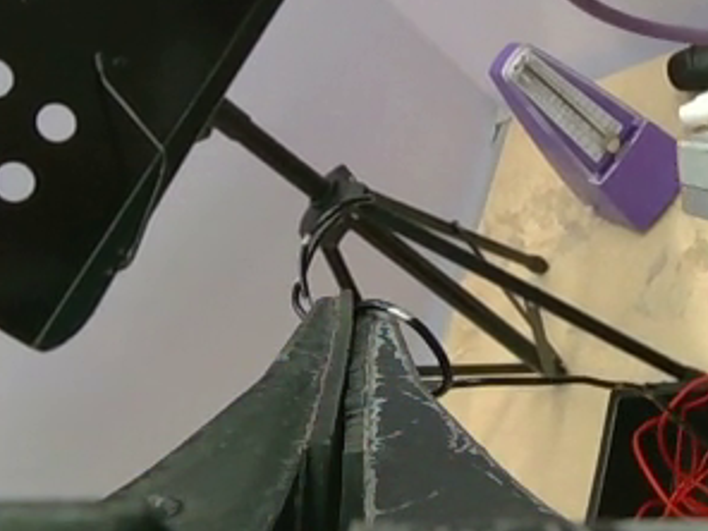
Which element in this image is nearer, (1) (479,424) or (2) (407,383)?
(2) (407,383)

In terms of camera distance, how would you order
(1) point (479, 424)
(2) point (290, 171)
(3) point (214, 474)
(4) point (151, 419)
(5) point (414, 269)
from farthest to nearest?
1. (1) point (479, 424)
2. (4) point (151, 419)
3. (5) point (414, 269)
4. (2) point (290, 171)
5. (3) point (214, 474)

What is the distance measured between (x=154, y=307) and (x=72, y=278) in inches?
12.30

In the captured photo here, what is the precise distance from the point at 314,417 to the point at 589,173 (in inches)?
31.06

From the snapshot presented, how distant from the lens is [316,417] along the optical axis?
0.098 m

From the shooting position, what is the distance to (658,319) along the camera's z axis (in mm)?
798

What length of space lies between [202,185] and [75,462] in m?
0.274

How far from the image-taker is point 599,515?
645mm

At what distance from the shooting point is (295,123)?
99.5cm

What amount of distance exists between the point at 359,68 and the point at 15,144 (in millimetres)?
586

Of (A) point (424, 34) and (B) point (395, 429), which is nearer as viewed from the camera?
(B) point (395, 429)

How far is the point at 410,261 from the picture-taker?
731 millimetres

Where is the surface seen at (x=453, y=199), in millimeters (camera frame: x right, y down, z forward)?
(120, -80, 1122)

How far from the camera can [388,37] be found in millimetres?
1101

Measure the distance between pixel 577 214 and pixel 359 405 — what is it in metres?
0.884

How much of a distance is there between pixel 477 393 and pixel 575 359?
117 millimetres

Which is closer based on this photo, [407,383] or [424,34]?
[407,383]

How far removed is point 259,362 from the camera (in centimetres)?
91.4

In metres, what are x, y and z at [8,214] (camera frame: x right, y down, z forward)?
(-0.193, -0.030, 0.532)

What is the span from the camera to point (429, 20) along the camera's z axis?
1110 mm

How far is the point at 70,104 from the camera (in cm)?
55.2

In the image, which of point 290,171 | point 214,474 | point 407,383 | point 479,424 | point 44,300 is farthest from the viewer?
point 479,424

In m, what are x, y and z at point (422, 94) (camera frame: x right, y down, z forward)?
(0.083, -0.209, 1.121)
